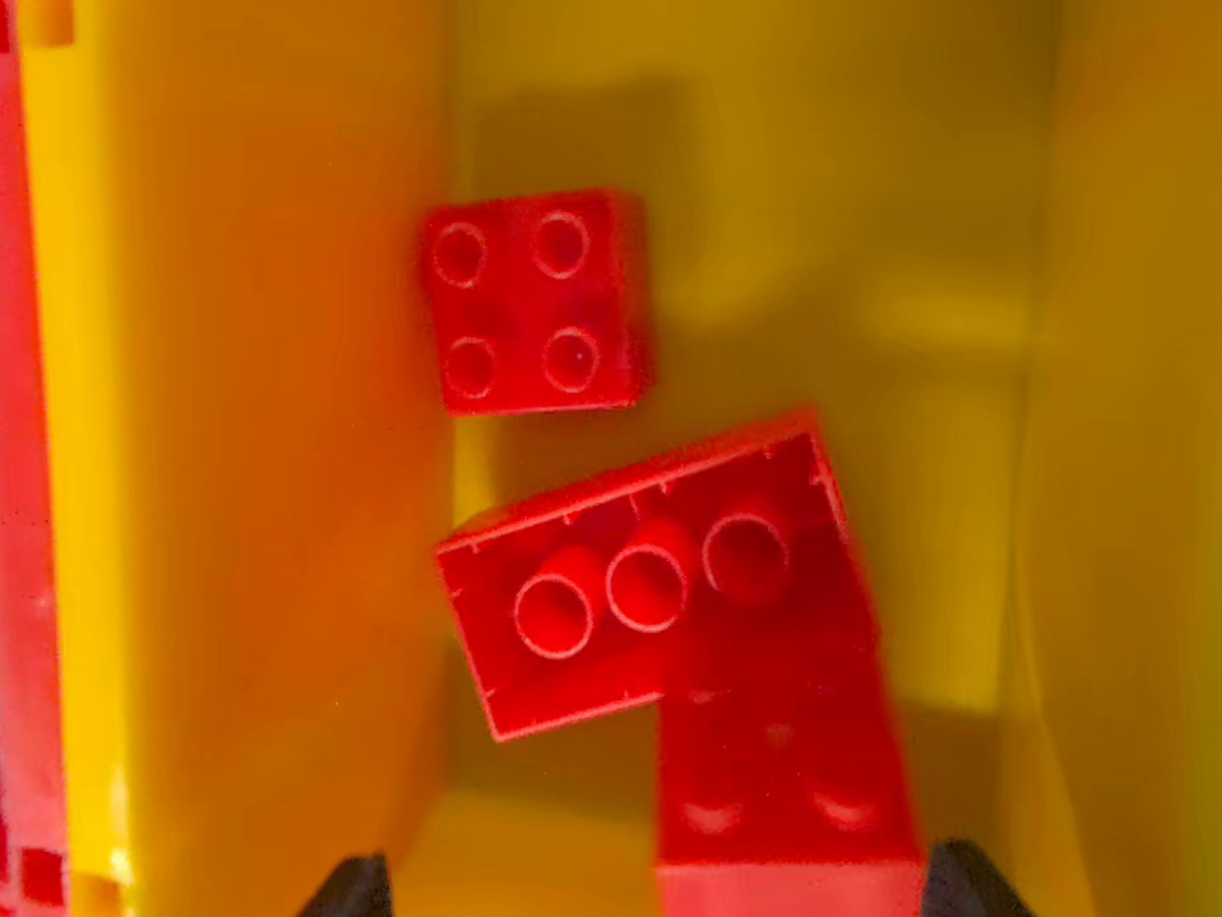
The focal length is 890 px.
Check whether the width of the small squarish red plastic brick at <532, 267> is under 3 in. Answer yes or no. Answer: yes
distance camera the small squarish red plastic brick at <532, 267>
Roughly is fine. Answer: 5 in
